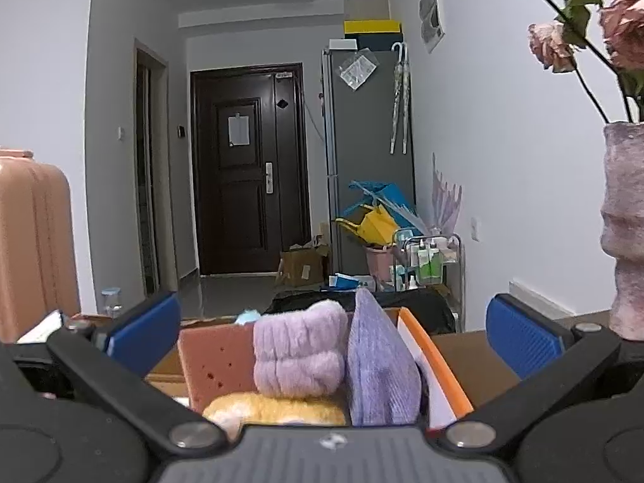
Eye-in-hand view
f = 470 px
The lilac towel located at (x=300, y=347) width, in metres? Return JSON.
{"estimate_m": 0.056}
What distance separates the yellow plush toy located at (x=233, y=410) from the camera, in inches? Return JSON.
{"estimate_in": 10.5}
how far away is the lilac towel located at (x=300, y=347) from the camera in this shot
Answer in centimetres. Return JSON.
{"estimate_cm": 26.8}
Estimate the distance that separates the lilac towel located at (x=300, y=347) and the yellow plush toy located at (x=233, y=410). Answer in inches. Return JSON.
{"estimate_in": 2.4}
